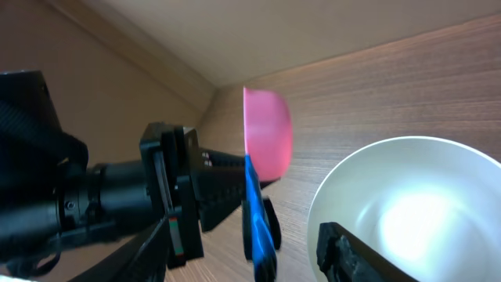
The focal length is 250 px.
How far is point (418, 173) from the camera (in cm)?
25.0
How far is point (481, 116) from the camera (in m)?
0.289
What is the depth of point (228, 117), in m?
0.791
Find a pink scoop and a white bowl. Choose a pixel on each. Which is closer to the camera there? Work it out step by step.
Pink scoop: at (267, 116), depth ≈ 16.7 cm
White bowl: at (409, 193), depth ≈ 26.1 cm
Depths: 16.7 < 26.1
Closer to the camera: pink scoop
